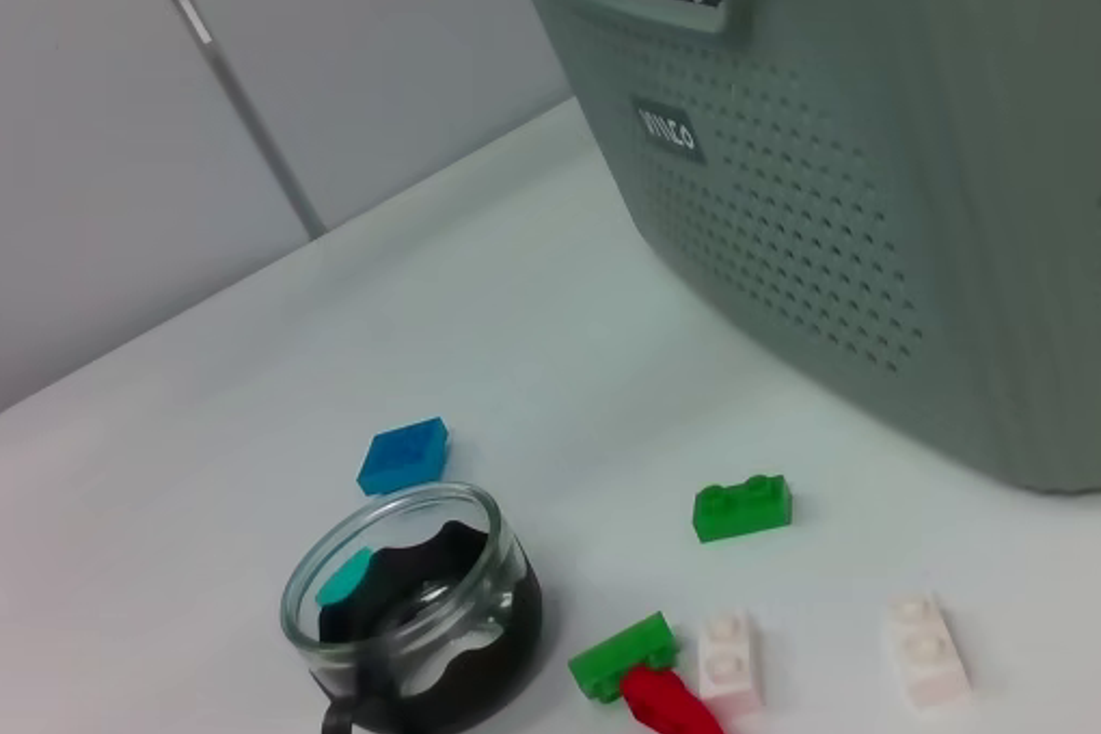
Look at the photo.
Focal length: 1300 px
Query: Edge to edge, how wide is the white block seen at (920, 637) (cm)? Use a full sentence.
Result: A grasp on the white block seen at (920, 637) requires a jaw opening of about 1.6 cm.
Query: Estimate the distance between the camera and the white block seen at (920, 637). (in cm) Use a full sentence.
Result: In this image, the depth of the white block seen at (920, 637) is roughly 35.5 cm.
Query: Roughly how long would you say the white block seen at (920, 637) is (cm)? Use a full sentence.
Result: In the real world, the longest dimension of the white block seen at (920, 637) is about 3.0 cm.
